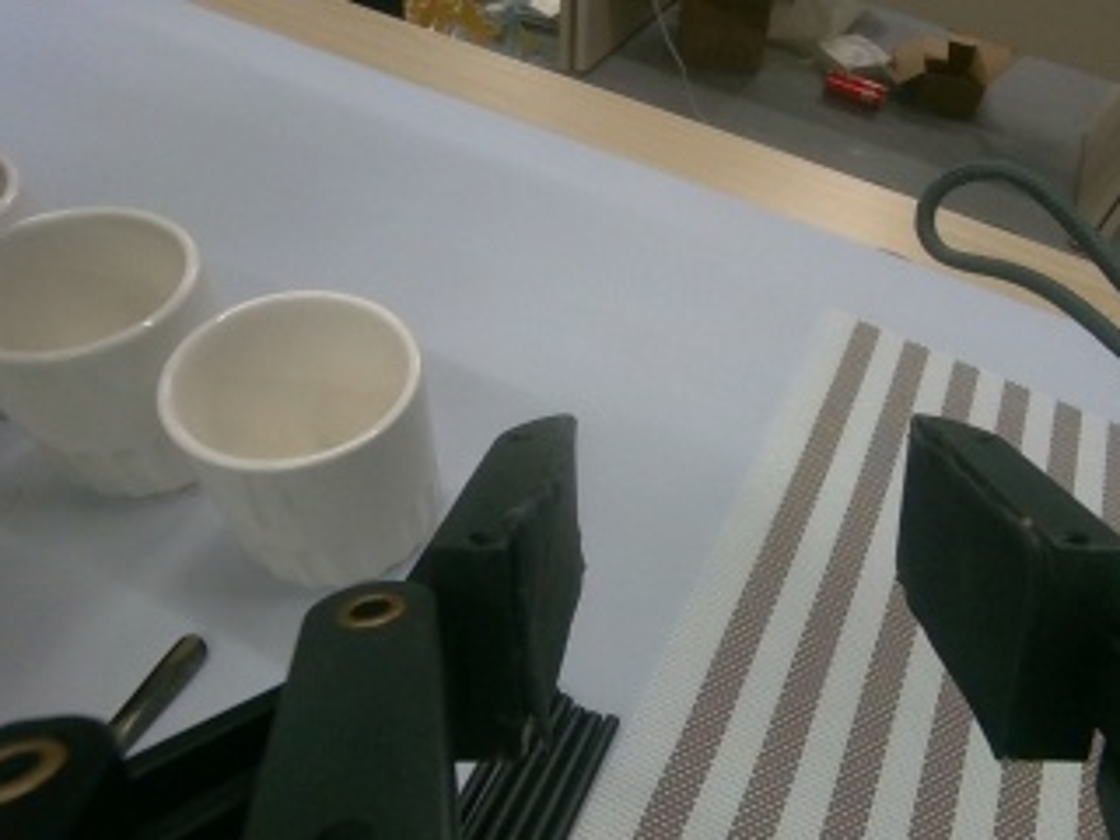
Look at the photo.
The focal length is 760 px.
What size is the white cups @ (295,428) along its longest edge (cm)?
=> 8.3cm.
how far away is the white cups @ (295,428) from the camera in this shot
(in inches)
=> 9.4in.
